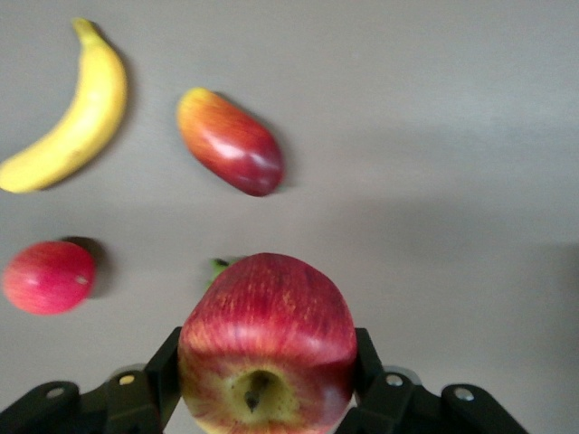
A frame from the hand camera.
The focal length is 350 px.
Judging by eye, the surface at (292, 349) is 11.7 cm from the camera.
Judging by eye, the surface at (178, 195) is 38.1 cm from the camera.
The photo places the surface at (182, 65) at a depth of 35.0 cm.
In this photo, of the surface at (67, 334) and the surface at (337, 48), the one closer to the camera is the surface at (337, 48).
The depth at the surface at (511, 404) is 43.5 cm.
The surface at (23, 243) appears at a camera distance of 39.6 cm.
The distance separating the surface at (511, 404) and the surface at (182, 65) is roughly 55.2 cm.
